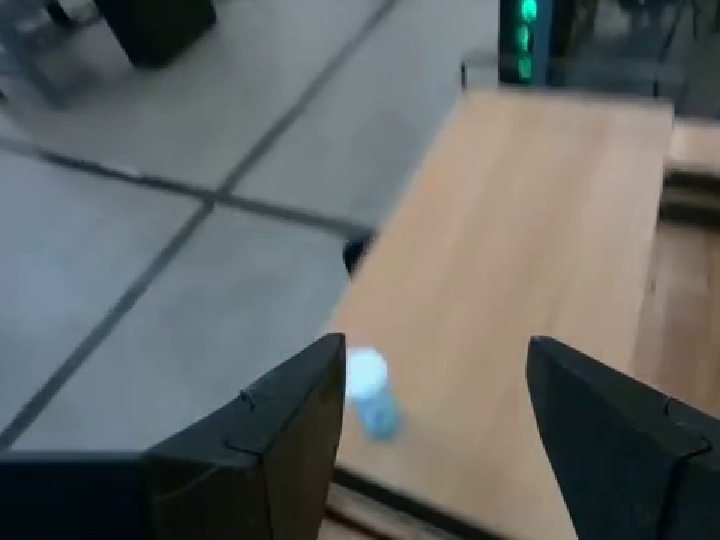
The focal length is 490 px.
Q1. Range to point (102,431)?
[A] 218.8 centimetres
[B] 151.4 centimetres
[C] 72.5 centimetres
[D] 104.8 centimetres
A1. B

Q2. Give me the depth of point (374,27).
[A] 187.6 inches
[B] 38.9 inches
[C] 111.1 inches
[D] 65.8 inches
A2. C

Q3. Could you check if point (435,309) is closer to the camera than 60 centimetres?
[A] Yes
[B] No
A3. A

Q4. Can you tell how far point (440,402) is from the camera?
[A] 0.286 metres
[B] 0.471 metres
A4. A

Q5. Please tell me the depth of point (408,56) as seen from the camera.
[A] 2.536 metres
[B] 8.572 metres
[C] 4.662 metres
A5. A

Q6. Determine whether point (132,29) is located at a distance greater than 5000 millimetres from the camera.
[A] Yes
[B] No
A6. B

